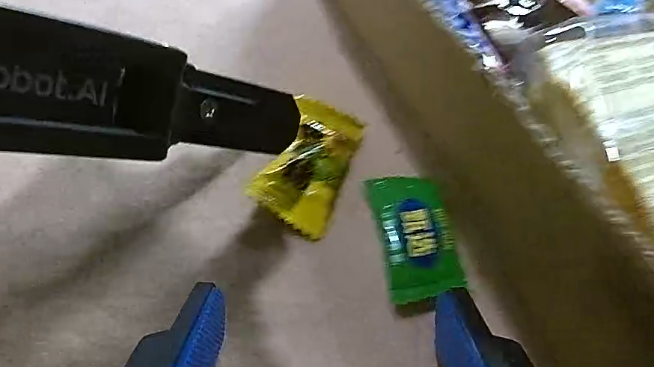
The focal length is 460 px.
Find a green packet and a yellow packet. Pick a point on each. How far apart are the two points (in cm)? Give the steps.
Green packet: at (414, 237), depth ≈ 14.0 cm
Yellow packet: at (309, 177), depth ≈ 15.2 cm
Offset across the image ≈ 3.7 cm
Depth offset = 15.2 - 14.0 = 1.2 cm
Distance = √(offset across the image² + depth offset²) = √(3.7² + 1.2²) = 3.9 cm
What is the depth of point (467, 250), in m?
0.139
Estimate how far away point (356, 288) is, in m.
0.134
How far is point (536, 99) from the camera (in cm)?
14.6
